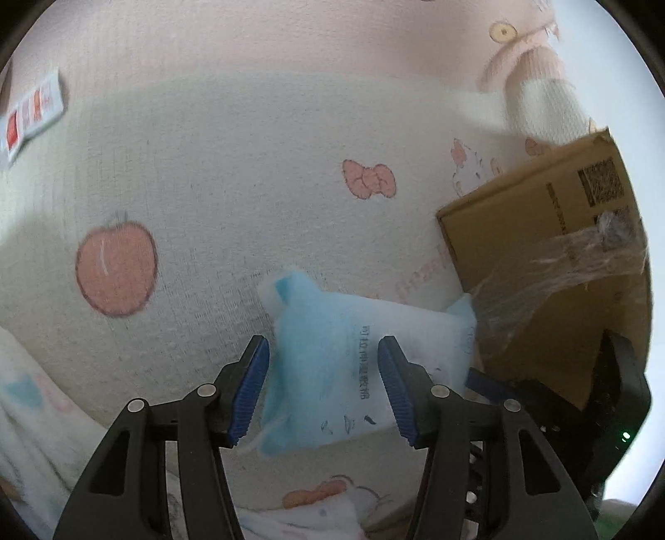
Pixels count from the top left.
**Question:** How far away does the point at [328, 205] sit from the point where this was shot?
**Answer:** 0.177m

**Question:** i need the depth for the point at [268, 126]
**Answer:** 0.164m

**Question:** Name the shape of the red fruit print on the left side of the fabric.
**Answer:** Roughly round

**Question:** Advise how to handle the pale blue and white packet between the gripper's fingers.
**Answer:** Grip it gently so that the soft packaging doesn't tear or get crushed.

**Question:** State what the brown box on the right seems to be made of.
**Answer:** It seems to be made of cardboard.

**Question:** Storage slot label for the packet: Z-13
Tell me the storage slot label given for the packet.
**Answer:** The storage slot label for the packet is Z-13.

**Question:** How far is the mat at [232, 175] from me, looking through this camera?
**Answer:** 0.147m

